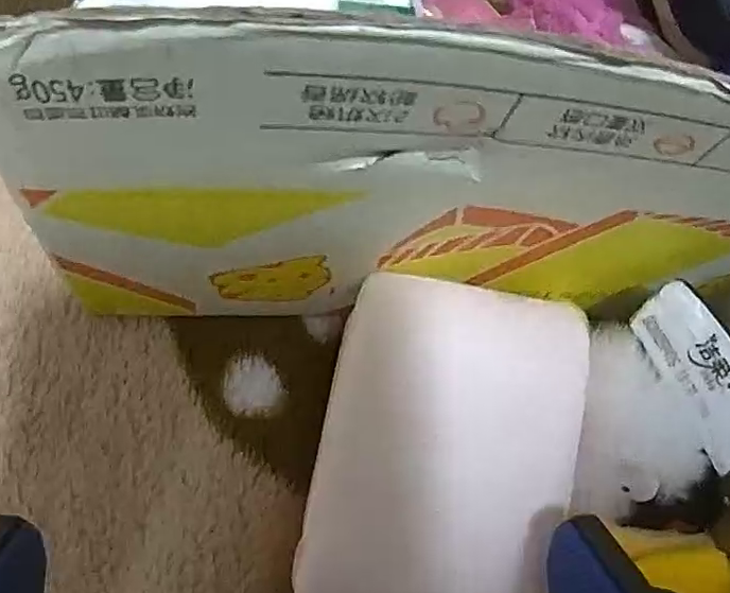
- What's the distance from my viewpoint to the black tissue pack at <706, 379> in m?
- 0.14m
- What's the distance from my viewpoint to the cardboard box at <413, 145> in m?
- 0.10m
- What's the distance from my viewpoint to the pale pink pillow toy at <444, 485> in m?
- 0.12m
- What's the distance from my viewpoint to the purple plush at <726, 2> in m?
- 0.15m
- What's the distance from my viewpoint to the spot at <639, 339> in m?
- 0.16m
